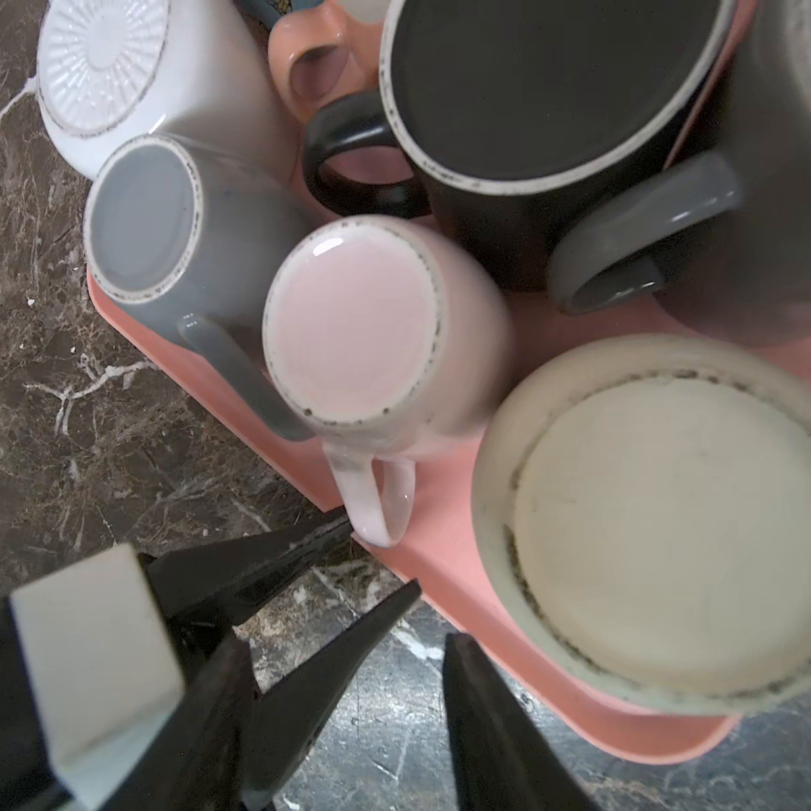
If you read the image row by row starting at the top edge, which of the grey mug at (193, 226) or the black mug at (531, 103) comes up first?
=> The black mug
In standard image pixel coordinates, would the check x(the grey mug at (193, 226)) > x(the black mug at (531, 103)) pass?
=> No
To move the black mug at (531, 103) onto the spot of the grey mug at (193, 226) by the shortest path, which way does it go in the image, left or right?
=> Left
